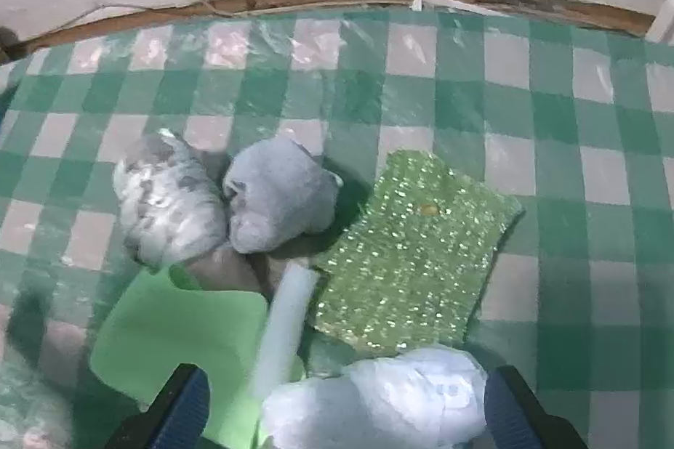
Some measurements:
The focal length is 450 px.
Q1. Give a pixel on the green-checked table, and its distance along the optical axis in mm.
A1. (619, 238), 219 millimeters

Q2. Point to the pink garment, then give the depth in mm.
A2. This photo doesn't show any pink garment.

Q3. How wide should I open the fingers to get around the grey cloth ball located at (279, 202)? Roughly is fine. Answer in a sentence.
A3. The grey cloth ball located at (279, 202) is approximately 51 millimeters in width.

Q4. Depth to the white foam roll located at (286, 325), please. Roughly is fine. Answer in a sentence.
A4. Measured from the camera, the white foam roll located at (286, 325) is 205 millimeters away.

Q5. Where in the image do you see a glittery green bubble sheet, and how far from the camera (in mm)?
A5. (408, 253), 218 millimeters

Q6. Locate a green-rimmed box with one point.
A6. No green-rimmed box in view, so I can't say.

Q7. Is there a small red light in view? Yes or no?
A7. No.

